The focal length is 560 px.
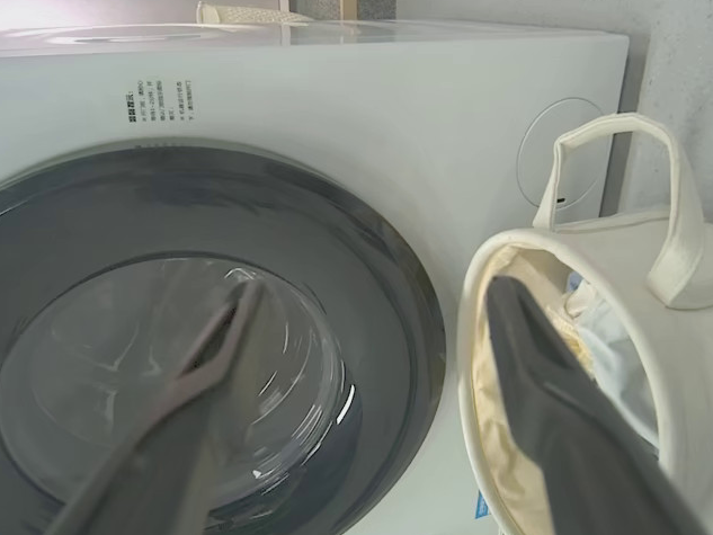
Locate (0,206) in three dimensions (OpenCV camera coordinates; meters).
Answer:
(-0.235, -0.040, 0.368)

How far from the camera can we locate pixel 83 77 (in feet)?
1.261

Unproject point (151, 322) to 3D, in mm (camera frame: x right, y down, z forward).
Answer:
(-186, 49, 513)

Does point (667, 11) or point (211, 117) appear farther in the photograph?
point (667, 11)

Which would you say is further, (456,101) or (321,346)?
(321,346)

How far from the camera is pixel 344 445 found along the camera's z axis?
593 millimetres

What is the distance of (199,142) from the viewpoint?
416mm

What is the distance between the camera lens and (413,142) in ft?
1.535

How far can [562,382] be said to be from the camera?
8.2 centimetres

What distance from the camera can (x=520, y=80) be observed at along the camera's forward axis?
1.551 ft

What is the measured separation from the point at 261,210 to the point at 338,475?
0.321m

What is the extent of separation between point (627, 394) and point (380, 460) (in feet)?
0.953

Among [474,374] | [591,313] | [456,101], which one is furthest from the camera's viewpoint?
[474,374]

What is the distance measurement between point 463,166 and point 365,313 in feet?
0.520

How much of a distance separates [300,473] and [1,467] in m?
0.273

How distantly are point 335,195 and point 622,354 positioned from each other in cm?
23.0

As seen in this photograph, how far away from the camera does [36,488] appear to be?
513mm

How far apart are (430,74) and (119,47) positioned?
0.798ft

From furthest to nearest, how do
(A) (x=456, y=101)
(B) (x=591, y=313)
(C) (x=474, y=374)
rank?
(C) (x=474, y=374), (A) (x=456, y=101), (B) (x=591, y=313)

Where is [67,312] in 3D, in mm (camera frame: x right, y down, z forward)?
(-235, 36, 460)

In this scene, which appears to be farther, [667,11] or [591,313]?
[667,11]

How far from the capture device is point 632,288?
0.344 m

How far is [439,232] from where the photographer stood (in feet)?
1.681
